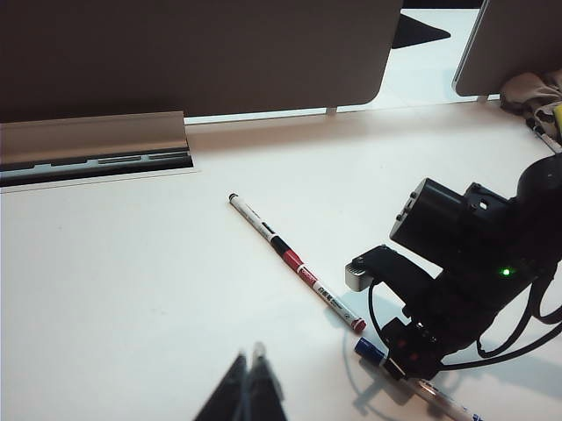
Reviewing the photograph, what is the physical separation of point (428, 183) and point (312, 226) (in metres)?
0.291

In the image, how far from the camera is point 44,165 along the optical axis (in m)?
0.671

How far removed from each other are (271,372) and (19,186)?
19.37 inches

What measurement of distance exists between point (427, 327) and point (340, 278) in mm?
173

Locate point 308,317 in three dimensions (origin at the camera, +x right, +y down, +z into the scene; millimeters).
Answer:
(25, 131, 491)

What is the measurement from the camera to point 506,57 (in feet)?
2.945

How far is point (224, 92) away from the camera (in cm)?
75.4

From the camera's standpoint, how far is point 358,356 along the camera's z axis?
458 mm

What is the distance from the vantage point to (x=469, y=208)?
0.316 meters

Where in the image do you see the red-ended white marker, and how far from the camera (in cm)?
(312,281), 51.9 cm

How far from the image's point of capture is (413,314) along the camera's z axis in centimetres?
39.0

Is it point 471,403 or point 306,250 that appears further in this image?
point 306,250

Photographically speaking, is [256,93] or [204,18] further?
[256,93]

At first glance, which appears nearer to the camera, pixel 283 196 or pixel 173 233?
pixel 173 233

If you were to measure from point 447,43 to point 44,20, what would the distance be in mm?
1151

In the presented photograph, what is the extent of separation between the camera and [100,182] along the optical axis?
646mm

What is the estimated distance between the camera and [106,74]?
2.187ft

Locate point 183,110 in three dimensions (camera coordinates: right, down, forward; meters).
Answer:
(-0.198, -0.191, 0.756)
